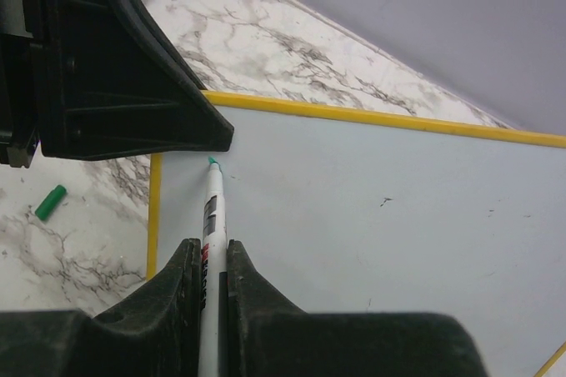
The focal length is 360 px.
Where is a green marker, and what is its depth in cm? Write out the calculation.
Position in the image: (53, 198)
Edges: (39, 217), (62, 186)
Apparent size = sqrt((62 - 39)**2 + (217 - 186)**2) = 39 px
Actual size ~ 4.0 cm
Depth = focal length * actual size / apparent size = 360 * 4.0 / 39 = 36.9 cm
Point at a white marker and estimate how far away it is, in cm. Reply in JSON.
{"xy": [215, 227], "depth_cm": 15.0}
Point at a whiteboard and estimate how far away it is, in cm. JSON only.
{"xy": [389, 218], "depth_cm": 22.2}
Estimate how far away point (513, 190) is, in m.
0.219
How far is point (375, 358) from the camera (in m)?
0.031
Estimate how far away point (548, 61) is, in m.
0.473
